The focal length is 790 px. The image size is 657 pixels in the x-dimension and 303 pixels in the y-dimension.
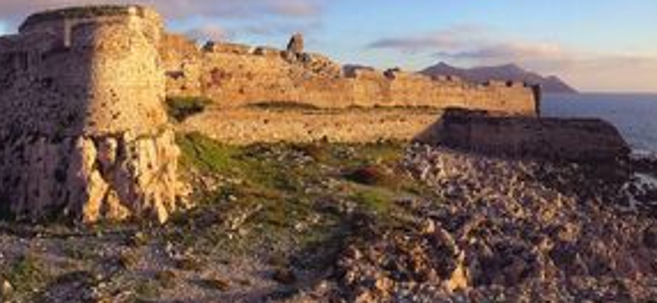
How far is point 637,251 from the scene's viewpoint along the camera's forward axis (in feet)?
108

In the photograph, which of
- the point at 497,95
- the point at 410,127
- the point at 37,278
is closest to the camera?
the point at 37,278

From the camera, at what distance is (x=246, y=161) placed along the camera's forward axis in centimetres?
4055

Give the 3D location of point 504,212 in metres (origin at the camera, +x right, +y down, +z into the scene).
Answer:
(7.98, 2.76, 37.17)

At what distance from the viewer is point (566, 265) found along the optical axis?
95.9 feet

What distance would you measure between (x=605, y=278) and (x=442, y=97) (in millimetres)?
42162

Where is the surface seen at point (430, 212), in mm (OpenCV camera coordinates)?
(4400, 2632, 35073)

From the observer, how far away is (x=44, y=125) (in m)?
31.5

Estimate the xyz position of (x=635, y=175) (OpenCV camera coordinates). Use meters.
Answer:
(23.23, 1.76, 62.55)

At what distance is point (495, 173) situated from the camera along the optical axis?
50730 millimetres

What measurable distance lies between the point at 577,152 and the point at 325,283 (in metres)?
44.4

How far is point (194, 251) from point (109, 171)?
639 cm

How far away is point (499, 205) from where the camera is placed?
3896 centimetres

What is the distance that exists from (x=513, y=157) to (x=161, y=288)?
42449 mm

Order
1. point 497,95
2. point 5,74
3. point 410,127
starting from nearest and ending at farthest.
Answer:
point 5,74
point 410,127
point 497,95

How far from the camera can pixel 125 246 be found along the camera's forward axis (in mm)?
25951

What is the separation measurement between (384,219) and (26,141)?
15.0 m

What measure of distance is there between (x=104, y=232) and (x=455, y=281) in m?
12.2

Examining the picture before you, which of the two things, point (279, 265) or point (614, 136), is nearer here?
point (279, 265)

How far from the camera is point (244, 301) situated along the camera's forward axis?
21853mm

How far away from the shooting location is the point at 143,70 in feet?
106

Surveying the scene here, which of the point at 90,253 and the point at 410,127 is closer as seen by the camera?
the point at 90,253

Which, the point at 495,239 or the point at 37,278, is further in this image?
the point at 495,239
